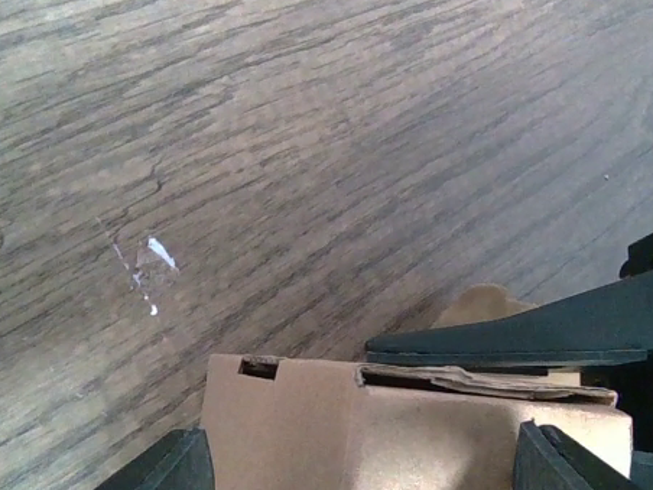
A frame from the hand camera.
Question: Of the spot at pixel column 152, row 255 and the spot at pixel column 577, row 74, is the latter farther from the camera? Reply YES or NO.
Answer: YES

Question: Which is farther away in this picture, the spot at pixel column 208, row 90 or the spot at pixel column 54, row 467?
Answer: spot at pixel column 208, row 90

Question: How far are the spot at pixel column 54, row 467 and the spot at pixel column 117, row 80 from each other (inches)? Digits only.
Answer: 4.5

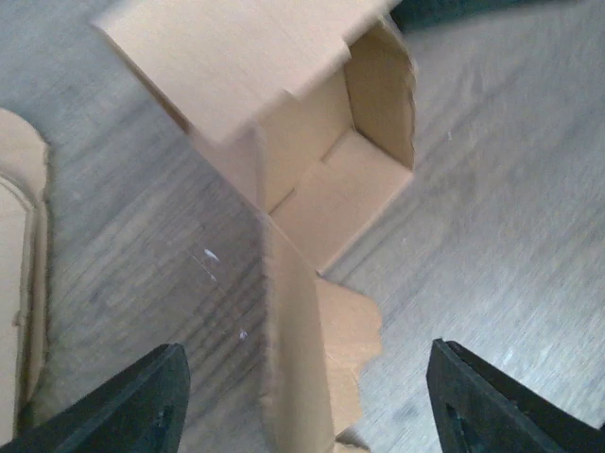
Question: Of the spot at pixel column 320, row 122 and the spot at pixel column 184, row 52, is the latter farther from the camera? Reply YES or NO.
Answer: NO

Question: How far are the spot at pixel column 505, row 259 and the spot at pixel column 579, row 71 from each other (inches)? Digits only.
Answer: 6.5

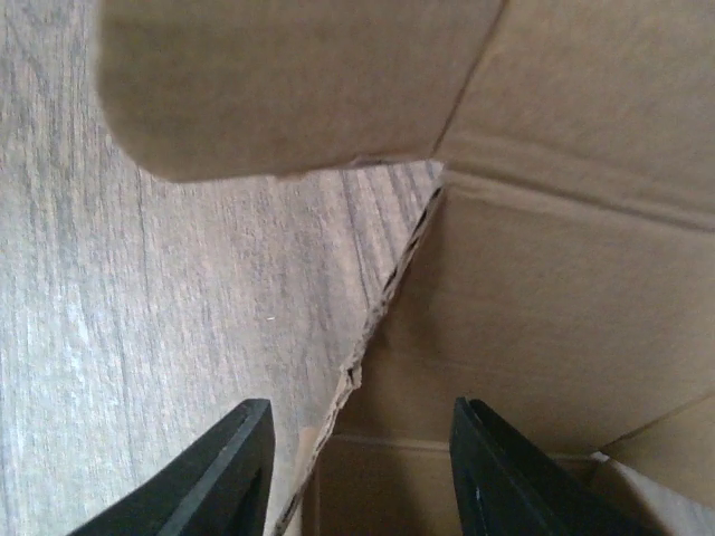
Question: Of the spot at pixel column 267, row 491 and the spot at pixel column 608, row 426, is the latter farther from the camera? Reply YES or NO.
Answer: YES

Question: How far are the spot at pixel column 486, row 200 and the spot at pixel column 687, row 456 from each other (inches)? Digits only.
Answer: 4.8

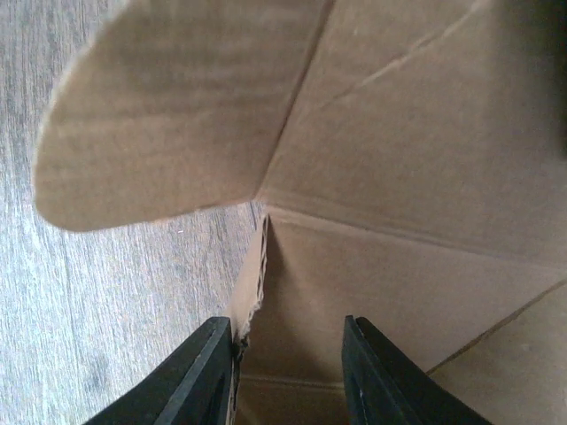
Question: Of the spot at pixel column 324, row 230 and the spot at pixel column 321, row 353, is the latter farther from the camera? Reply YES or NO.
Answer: YES

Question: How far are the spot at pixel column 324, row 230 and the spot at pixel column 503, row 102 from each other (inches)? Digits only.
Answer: 1.8

